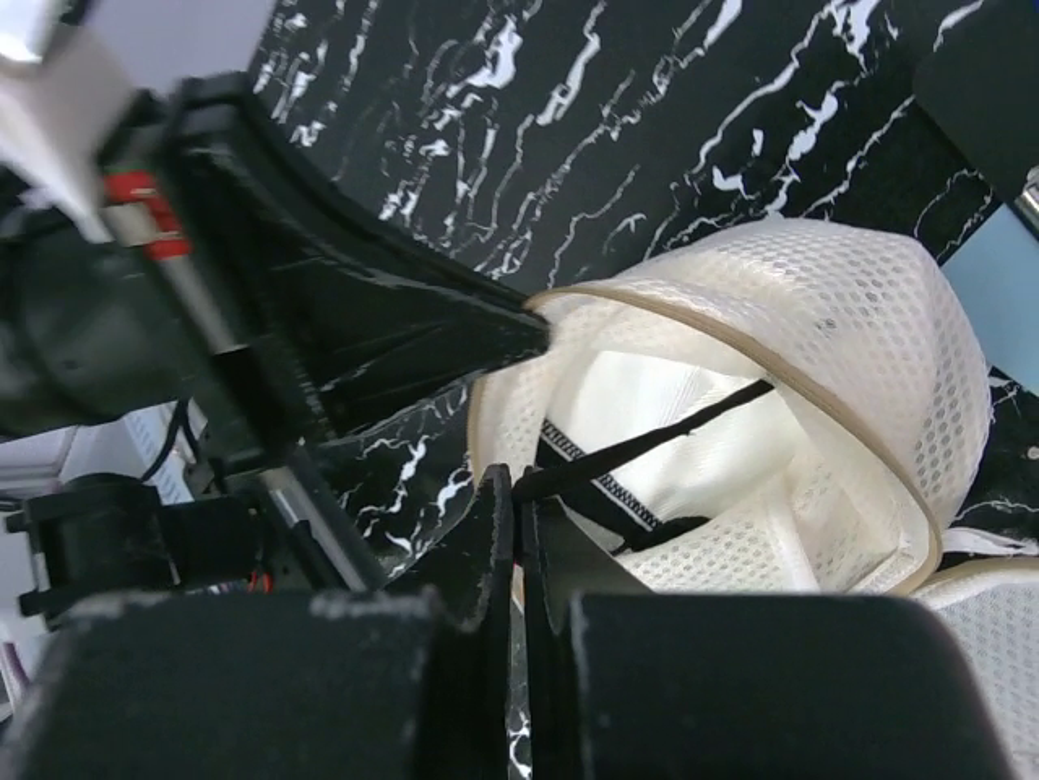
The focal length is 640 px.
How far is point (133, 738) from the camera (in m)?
0.030
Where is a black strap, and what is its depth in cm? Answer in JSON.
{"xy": [536, 486], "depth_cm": 12.6}
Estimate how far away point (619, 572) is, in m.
0.085
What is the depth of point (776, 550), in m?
0.213
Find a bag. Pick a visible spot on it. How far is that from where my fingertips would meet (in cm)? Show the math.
Where the fingertips would meet: at (518, 480), depth ≈ 14.9 cm
Bag: at (823, 483), depth ≈ 22.0 cm
Ahead = object depth − fingertip depth = 22.0 − 14.9 = 7.1 cm
Right of the fingertips ≈ 10.6 cm
Down from the fingertips ≈ 1.1 cm
Straight-line distance = √(ahead² + right² + down²) = √(7.1² + 10.6² + 1.1²) = 12.8 cm
